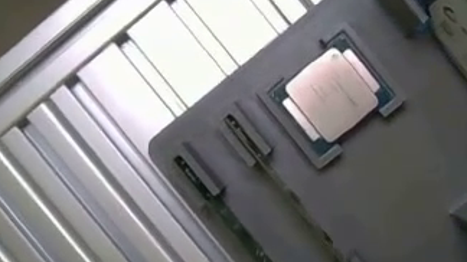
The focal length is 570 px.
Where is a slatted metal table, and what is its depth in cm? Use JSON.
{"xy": [136, 84], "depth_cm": 34.1}
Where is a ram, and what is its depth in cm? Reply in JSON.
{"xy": [261, 254], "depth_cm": 33.7}
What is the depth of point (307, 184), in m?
0.333
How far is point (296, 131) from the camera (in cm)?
32.1
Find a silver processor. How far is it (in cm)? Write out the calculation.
Location: (325, 91)
Edges: (297, 123), (363, 69)
Span in the image = sqrt((363 - 297)^2 + (123 - 69)^2) = 85 px
Physical span: about 4.7 cm
Distance = focal length * physical span / span in the image = 570 * 4.7 / 85 = 31.5 cm
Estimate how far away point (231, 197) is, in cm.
33.5
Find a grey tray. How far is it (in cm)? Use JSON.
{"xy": [451, 170], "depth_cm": 33.0}
